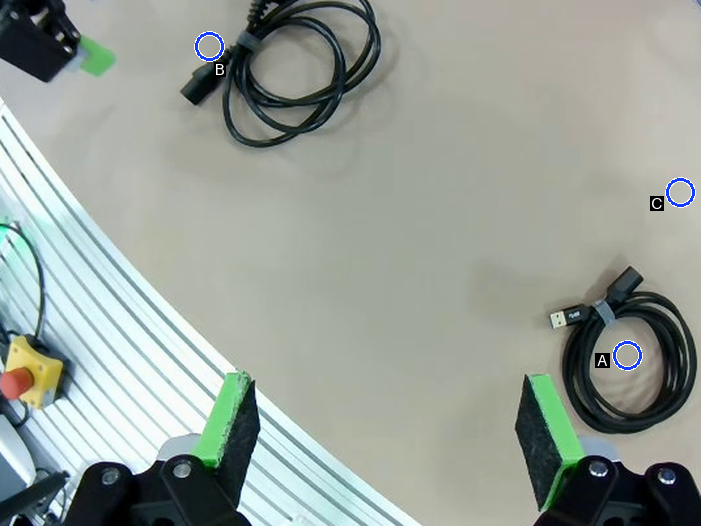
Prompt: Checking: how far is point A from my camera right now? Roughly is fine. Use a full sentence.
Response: Relative to the camera, point A sits at a depth of 36 centimeters.

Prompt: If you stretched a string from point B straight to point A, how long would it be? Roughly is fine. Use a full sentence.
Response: Point B and point A are 48 centimeters apart.

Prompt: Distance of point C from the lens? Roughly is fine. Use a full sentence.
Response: In camera coordinates, point C has a depth of 36 centimeters.

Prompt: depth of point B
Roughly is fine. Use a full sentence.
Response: The depth at point B is 41 centimeters.

